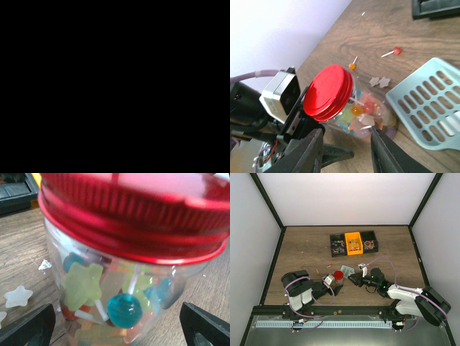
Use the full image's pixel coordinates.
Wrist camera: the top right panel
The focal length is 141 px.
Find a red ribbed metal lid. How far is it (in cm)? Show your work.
Pixel: (329, 92)
Edges: (312, 116), (345, 69)
Apparent span = sqrt((345 - 312)**2 + (116 - 69)**2) = 57 px
Actual span ~ 5.7 cm
Depth = focal length * actual span / apparent span = 141 * 5.7 / 57 = 14.1 cm
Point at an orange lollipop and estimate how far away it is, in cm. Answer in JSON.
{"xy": [352, 66], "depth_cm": 34.0}
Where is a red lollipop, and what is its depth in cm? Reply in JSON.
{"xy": [396, 50], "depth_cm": 26.8}
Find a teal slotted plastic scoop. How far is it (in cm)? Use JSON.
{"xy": [431, 111], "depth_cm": 18.1}
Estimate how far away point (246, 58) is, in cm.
56.9
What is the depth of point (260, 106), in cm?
22.1
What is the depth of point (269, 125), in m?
0.234
